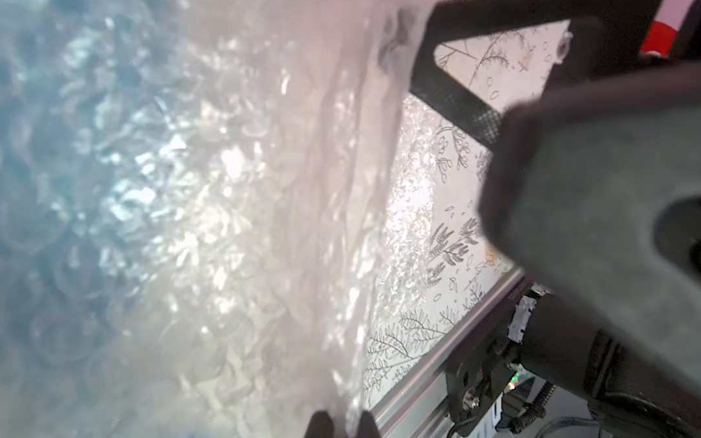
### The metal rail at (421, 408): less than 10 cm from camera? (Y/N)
N.

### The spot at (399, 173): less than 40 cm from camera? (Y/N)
Y.

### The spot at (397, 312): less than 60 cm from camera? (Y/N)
Y.

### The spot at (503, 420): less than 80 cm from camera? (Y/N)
Y.

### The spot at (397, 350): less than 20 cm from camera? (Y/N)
N.

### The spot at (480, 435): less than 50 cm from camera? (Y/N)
Y.

